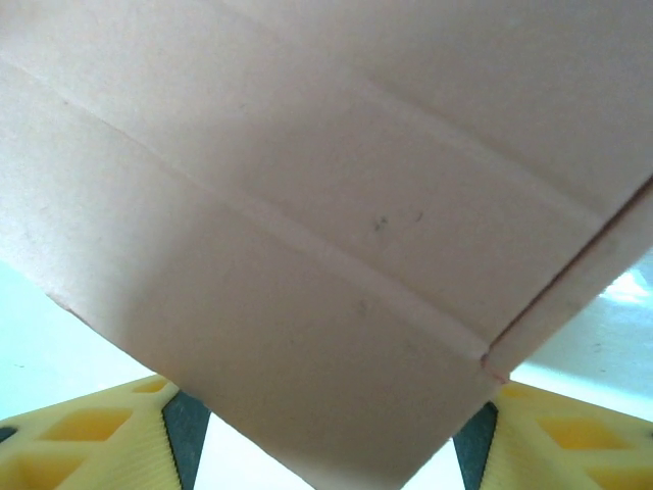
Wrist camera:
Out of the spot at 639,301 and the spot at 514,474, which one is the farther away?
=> the spot at 639,301
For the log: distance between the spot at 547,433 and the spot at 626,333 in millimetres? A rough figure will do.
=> 39 mm
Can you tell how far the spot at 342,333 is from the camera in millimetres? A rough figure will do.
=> 66 mm
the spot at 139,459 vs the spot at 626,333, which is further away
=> the spot at 626,333
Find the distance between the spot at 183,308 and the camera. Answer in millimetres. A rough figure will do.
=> 73 mm
